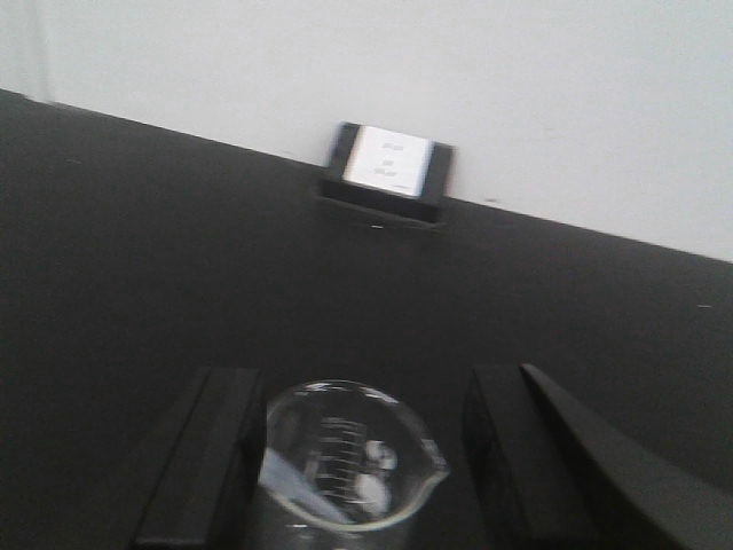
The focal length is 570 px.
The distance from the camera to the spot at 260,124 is 73.2cm.
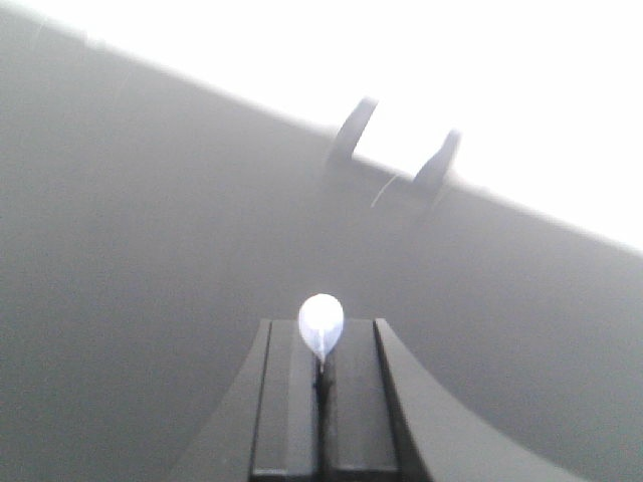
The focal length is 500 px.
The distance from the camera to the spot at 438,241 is 56.9cm.
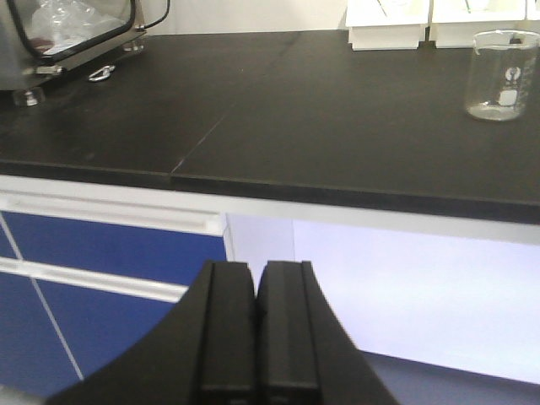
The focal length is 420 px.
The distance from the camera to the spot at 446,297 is 102.6cm.
